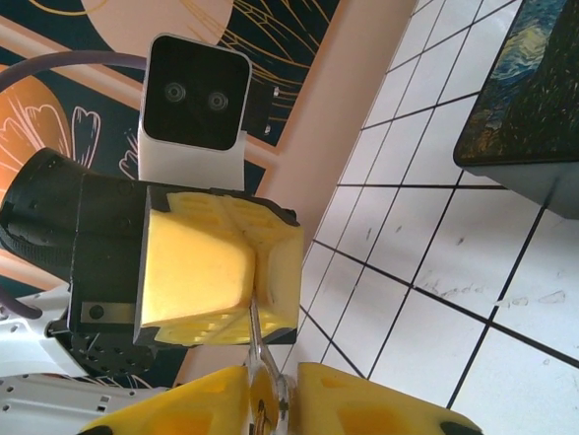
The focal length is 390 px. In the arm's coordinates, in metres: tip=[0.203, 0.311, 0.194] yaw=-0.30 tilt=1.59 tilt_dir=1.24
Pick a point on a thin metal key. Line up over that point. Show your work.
Thin metal key: at (255, 336)
Where the gripper would land: right of the picture
Gap right in the picture ≈ 0.007 m (measured parallel to the ground, though from here the point appears left of the landing spot)
Gap up in the picture ≈ 0.005 m
Picture right, in the arm's axes = (cos(yaw), sin(yaw)) = (cos(-0.30), sin(-0.30)) = (0.955, -0.296)
Picture up, in the arm's axes = (-sin(yaw), cos(yaw)) = (0.296, 0.955)
Move = gap right · picture right + gap up · picture up = 0.007 · (0.955, -0.296) + 0.005 · (0.296, 0.955) = (0.008, 0.003) m
Goal = tip + move = (0.203, 0.311) + (0.008, 0.003) = (0.211, 0.314) m
Length of the move = √(0.008² + 0.003²) = 0.009 m
Already lined up (within 0.02 m)? 0.009 < 0.02, so yes
